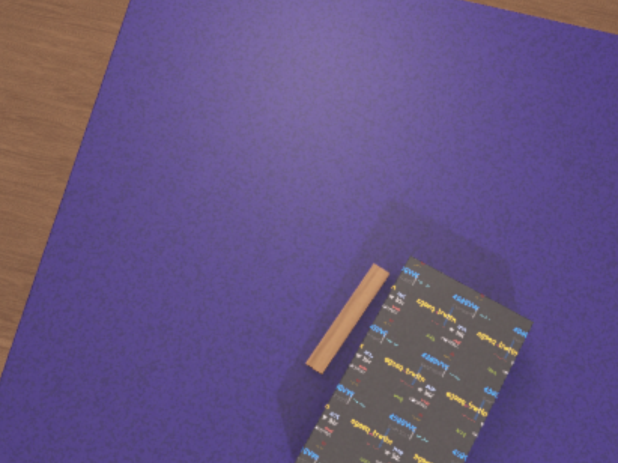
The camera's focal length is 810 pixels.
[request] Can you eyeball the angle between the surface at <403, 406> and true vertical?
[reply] Roughly 90 degrees.
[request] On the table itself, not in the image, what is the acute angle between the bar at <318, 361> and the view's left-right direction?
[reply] Roughly 56 degrees.
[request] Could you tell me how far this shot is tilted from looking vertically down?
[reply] Roughly 19 degrees.
